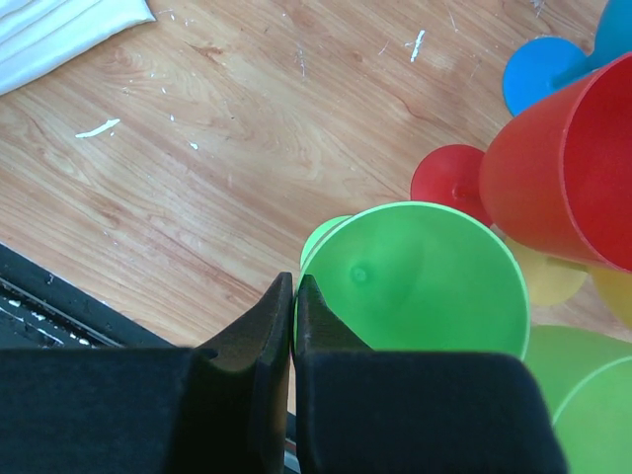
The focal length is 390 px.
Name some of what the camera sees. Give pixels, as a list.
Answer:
- upright green wine glass [425, 287]

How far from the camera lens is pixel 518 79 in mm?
298

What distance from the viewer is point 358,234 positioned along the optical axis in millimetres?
162

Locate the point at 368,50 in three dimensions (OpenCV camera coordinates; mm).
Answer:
(43, -140, 292)

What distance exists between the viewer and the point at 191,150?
0.941 ft

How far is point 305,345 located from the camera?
3.11 inches

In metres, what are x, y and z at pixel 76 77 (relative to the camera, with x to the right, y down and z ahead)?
(-0.175, -0.116, 0.280)

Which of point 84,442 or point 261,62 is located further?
point 261,62

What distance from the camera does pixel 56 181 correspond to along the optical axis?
0.925 ft

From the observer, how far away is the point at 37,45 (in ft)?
0.87

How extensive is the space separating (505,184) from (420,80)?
0.16 meters

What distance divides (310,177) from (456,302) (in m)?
0.17

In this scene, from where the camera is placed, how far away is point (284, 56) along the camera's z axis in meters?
0.29

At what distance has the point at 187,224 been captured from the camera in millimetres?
288

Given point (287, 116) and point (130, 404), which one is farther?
point (287, 116)

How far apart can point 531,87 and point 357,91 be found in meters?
0.14

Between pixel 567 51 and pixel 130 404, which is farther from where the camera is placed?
pixel 567 51

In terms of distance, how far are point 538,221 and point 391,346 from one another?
0.263ft
